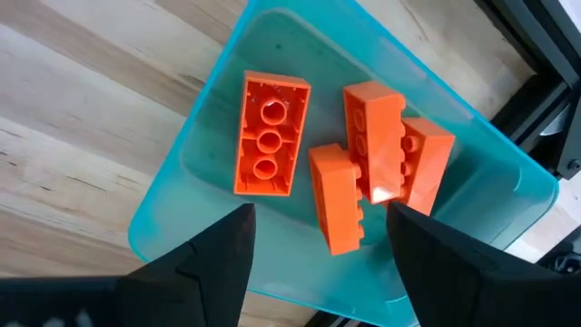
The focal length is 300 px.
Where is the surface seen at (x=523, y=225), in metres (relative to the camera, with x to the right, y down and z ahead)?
(0.136, 0.037, 0.174)

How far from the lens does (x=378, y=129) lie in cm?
15.7

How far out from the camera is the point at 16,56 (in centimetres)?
13.8

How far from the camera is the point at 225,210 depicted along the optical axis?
0.200 m

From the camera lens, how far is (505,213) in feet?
0.598

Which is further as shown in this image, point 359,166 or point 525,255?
point 525,255

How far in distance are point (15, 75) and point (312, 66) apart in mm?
148

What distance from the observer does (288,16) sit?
0.151 meters

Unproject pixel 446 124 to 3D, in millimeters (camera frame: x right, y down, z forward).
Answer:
(101, -26, 197)

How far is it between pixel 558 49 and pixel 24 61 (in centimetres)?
28.8

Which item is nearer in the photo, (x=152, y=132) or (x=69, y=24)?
(x=69, y=24)

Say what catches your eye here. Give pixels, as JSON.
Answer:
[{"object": "teal tray", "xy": [163, 227]}]

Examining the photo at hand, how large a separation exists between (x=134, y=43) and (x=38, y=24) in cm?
4.0

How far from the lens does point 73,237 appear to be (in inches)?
7.38

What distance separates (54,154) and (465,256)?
199mm

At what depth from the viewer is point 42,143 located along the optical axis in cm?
15.8

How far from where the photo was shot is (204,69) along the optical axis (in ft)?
0.515

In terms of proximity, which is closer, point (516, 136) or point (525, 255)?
point (516, 136)
